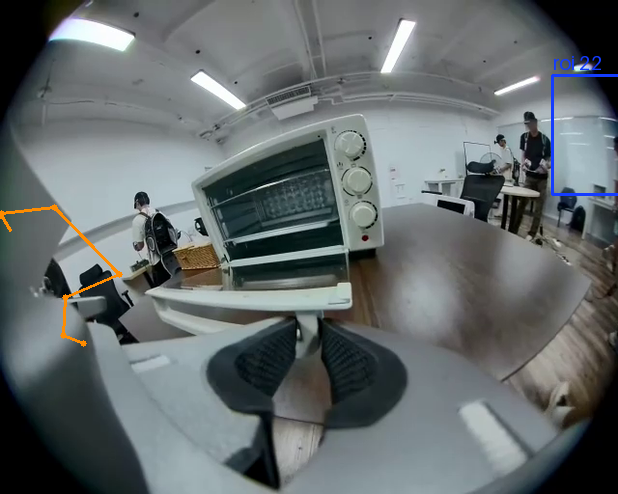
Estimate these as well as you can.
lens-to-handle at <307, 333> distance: 105 millimeters.
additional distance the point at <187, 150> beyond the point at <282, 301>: 2077 millimeters.
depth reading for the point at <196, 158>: 2431 millimeters.
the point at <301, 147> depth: 245 millimeters.
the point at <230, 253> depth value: 377 millimeters.
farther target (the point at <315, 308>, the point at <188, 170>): The point at <188, 170>.
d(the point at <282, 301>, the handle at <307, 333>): 34 millimeters.
